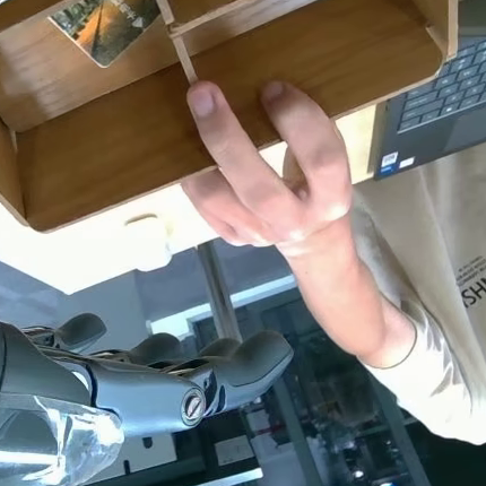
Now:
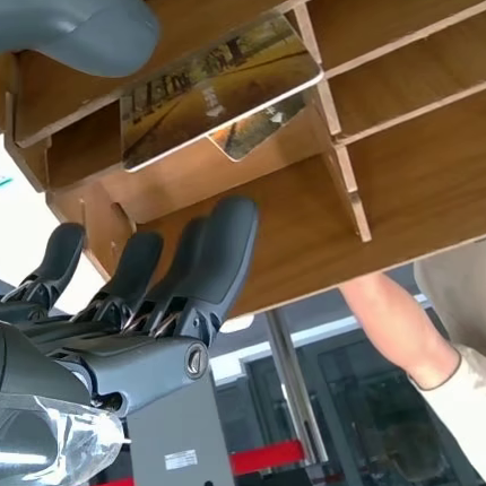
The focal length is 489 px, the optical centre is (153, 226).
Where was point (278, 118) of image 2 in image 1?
[139, 22]
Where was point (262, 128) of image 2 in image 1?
[125, 33]
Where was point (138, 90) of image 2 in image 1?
out of view
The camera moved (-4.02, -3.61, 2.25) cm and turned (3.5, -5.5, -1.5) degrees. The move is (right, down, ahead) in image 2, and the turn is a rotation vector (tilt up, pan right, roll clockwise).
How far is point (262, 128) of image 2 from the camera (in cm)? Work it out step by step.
Match in image 1: (125, 33)
Lens distortion: small
Without the rotation = (125, 33) rotated by (-3.5, 5.5, 1.5) degrees = (177, 67)
Shift in x = 177 - 262 = -85 px
Pixels from centre = 177 - 153 = 24 px
Depth = (focal length * move right - pixels from centre * move ahead) / shift = (489 * (-4.02) - 24 * 2.25) / (-85) = (-1965.78 - 54) / (-85) = -2019.78 / (-85) = 23.8 cm
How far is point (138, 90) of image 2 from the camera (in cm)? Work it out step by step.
Match in image 1: out of view, so can't triangulate
Depth by eye ~ 15.5 cm
